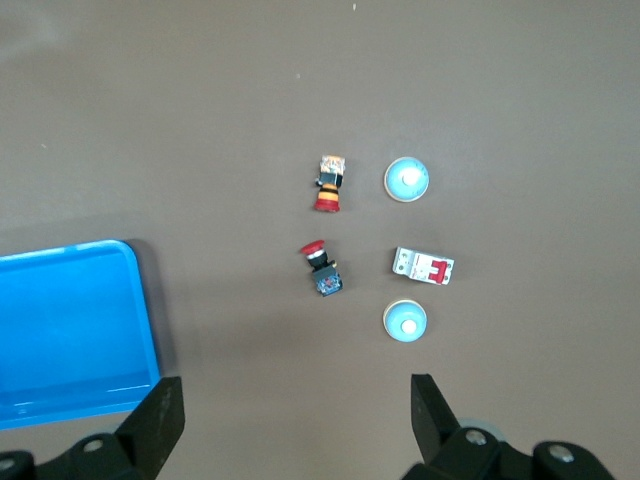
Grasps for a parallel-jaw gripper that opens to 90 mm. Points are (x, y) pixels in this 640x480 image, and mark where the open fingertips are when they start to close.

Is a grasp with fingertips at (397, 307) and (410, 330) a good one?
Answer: No

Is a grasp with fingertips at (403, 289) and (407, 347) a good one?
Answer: Yes

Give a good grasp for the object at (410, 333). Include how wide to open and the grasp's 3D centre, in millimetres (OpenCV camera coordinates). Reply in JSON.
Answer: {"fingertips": [[381, 332], [427, 304]], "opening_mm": 82, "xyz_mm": [124, 116, 584]}

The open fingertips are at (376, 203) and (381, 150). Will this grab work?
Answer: No

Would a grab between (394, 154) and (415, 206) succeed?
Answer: Yes

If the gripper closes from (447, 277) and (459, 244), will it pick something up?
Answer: No

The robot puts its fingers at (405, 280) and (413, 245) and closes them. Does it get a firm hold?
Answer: Yes

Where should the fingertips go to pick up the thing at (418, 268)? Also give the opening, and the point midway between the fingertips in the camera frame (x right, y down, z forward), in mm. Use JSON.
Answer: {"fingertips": [[413, 283], [422, 245]], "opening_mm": 56, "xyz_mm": [136, 33, 549]}

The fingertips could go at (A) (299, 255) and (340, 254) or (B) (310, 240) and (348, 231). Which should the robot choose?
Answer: A

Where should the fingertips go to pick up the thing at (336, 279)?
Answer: [[306, 272], [342, 259]]

